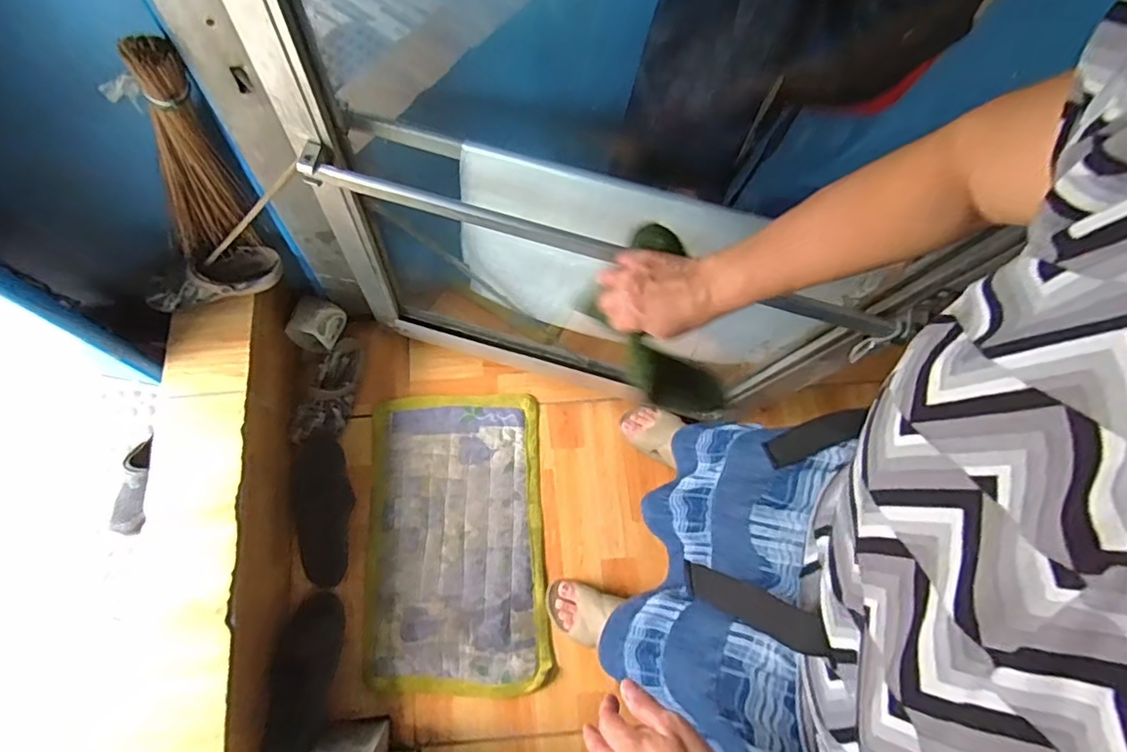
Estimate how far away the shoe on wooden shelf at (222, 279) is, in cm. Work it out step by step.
Edges: (145, 299), (282, 267)
Actual size ≈ 25.9 cm
Apparent size = √((282 − 145)² + (299 − 267)²) = 141 px
Focal length ≈ 570 px
Distance = focal length × actual size ÷ apparent size = 570 × 25.9 ÷ 141 = 104.7 cm
